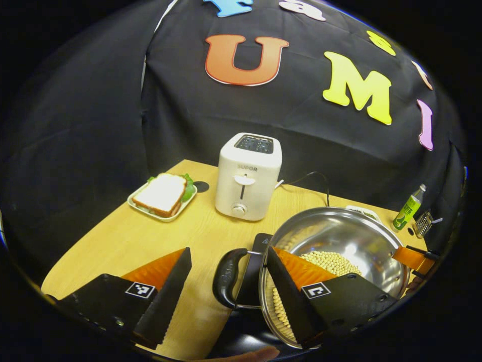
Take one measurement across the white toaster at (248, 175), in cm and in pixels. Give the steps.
True size ≈ 10.8 cm
Endpoints: (218, 169), (276, 182)
Size in the image = √((276 - 218)² + (182 - 169)²) = 59 px
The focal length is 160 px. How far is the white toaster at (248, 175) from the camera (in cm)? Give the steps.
Distance from the camera = focal length · true size / size in the image = 160 · 10.8 / 59 = 29.3 cm
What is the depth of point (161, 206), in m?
0.27
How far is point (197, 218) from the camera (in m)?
0.31
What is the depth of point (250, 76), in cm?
43.3
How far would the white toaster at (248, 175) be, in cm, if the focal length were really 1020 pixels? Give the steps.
Distance from the camera = focal length · true size / size in the image = 1020 · 10.8 / 59 = 186.7 cm
